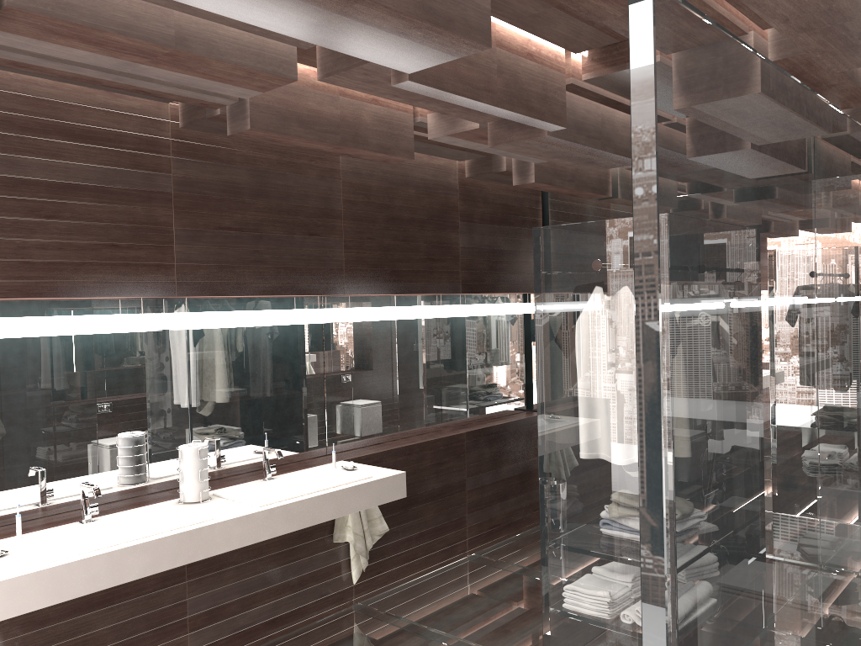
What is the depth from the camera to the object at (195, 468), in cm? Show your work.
Edges: (192, 441), (195, 502)
Physical size across the view ≈ 27.5 cm
Size in pixels = sqrt((195 - 192)^2 + (502 - 441)^2) = 61 px
Focal length ≈ 750 px
Depth = focal length * physical size / size in pixels = 750 * 27.5 / 61 = 338.1 cm
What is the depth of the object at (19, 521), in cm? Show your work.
Edges: (18, 503), (18, 538)
Physical size across the view ≈ 13.3 cm
Size in pixels = 538 - 503 = 35 px
Depth = focal length * physical size / size in pixels = 750 * 13.3 / 35 = 285.0 cm
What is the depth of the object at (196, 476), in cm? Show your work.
Edges: (193, 441), (195, 502)
Physical size across the view ≈ 27.6 cm
Size in pixels = sqrt((195 - 193)^2 + (502 - 441)^2) = 61 px
Depth = focal length * physical size / size in pixels = 750 * 27.6 / 61 = 339.3 cm
